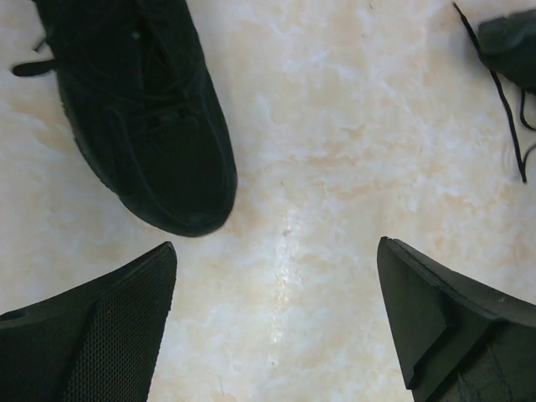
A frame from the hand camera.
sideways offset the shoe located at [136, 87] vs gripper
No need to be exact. left: 3 inches
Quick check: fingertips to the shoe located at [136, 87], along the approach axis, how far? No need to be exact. 4 inches
